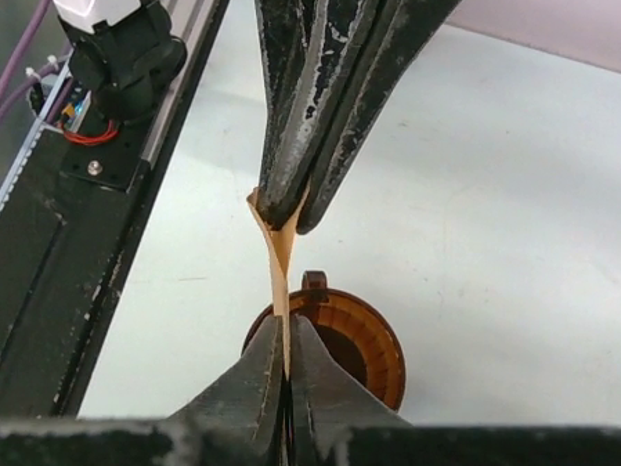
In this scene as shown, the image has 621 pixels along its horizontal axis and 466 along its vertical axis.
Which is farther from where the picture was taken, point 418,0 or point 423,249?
point 423,249

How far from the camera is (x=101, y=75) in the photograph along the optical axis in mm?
478

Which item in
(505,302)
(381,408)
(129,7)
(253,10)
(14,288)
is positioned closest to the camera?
(381,408)

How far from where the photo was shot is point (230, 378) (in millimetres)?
97

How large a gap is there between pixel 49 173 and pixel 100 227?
81 mm

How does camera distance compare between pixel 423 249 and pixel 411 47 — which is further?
pixel 423 249

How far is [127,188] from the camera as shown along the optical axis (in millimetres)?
544

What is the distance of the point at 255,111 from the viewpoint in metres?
0.613

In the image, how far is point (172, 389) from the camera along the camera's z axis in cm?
47.2

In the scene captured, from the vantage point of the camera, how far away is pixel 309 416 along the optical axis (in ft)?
0.261

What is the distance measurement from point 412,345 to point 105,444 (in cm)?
51.3

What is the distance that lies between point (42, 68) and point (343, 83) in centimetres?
58.3

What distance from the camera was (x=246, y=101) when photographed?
2.024 feet

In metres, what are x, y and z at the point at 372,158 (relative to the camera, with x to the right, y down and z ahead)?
(0.068, -0.082, 0.609)

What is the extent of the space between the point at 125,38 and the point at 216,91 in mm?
161

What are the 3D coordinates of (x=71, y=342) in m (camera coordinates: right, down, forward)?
(-0.216, 0.099, 0.475)

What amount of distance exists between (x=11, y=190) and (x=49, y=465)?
22.50 inches

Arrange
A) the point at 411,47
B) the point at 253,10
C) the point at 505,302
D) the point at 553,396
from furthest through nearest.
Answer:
the point at 253,10
the point at 505,302
the point at 553,396
the point at 411,47

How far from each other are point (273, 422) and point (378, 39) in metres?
0.073

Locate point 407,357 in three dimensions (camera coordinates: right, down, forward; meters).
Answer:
(0.093, 0.120, 0.517)

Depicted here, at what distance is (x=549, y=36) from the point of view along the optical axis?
0.768 metres

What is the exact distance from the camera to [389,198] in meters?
0.590

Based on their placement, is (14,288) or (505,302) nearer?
(14,288)
